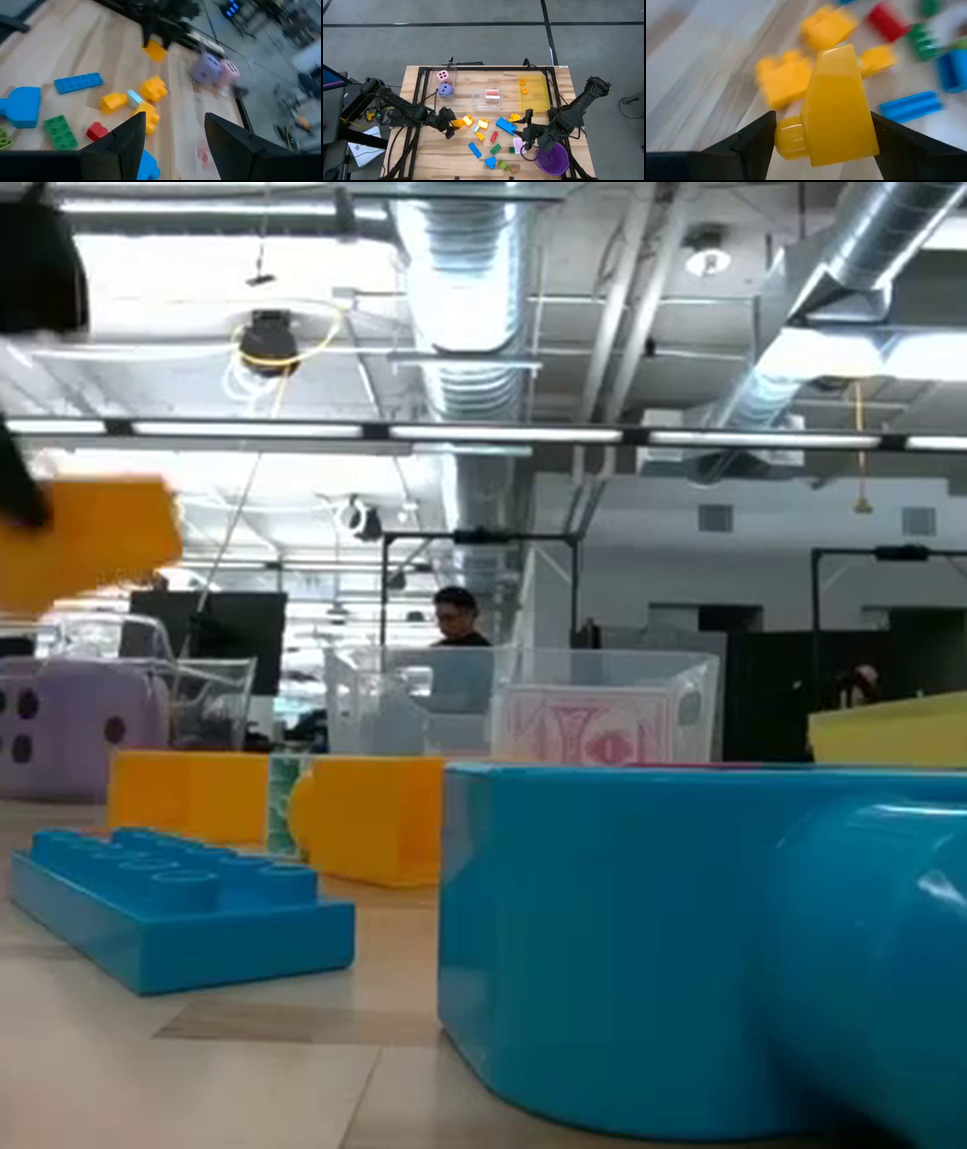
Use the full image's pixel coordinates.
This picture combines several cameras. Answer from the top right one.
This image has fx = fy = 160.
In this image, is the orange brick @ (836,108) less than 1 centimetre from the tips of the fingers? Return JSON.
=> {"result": false}
